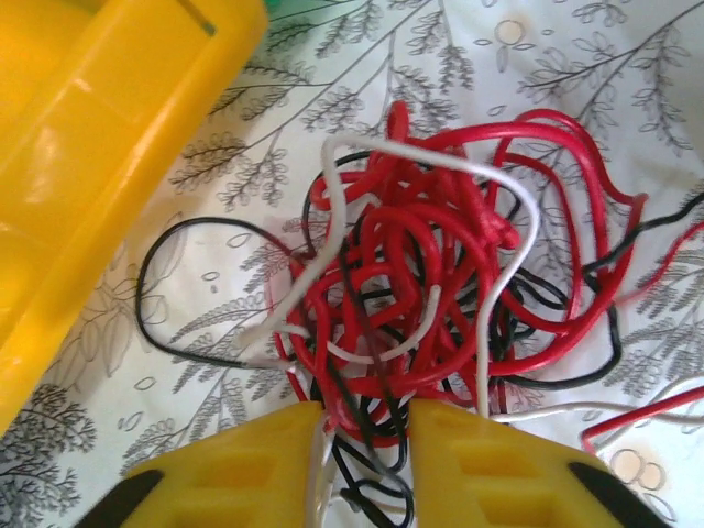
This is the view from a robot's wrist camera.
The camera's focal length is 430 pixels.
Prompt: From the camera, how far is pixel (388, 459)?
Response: About 0.110 meters

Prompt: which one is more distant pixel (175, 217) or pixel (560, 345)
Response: Pixel (175, 217)

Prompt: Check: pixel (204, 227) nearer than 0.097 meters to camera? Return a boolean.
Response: False

